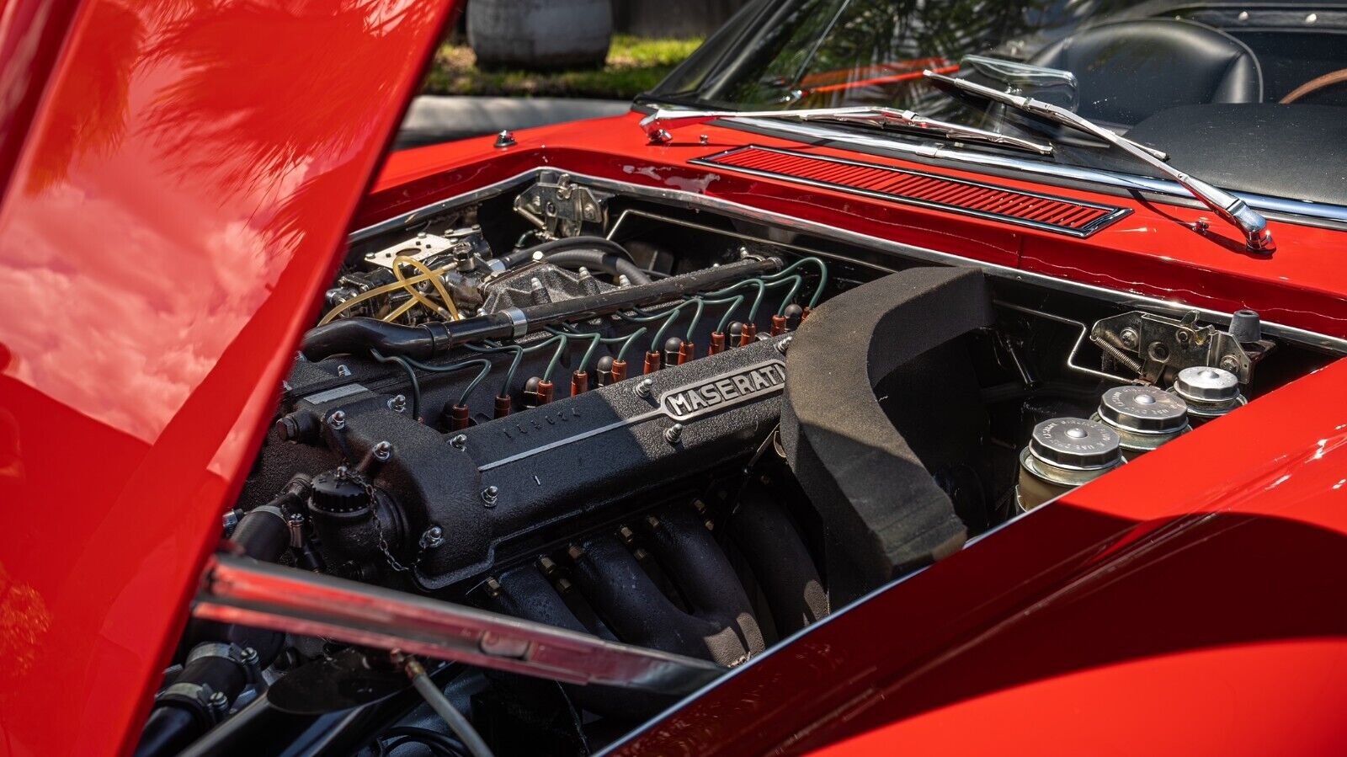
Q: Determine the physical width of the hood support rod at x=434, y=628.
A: About 35 mm.
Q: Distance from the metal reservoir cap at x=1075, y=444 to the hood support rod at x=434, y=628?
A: About 533 mm.
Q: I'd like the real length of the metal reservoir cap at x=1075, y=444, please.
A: About 70 mm.
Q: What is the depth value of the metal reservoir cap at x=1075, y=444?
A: About 1264 mm.
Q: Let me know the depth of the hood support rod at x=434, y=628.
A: About 1000 mm.
